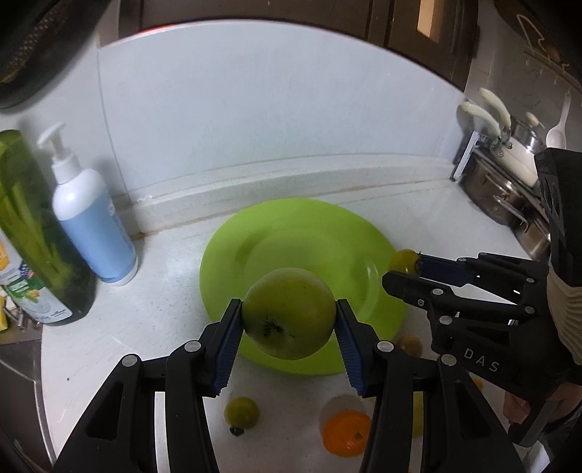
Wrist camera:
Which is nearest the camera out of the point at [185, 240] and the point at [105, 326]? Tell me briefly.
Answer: The point at [105, 326].
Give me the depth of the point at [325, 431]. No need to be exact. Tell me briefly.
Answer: It's roughly 13 cm from the lens.
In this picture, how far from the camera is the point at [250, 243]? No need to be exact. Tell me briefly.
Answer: Somewhere near 25 cm.
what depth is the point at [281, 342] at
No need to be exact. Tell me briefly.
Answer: Approximately 10 cm.
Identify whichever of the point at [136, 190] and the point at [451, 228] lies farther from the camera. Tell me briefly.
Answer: That's the point at [451, 228].
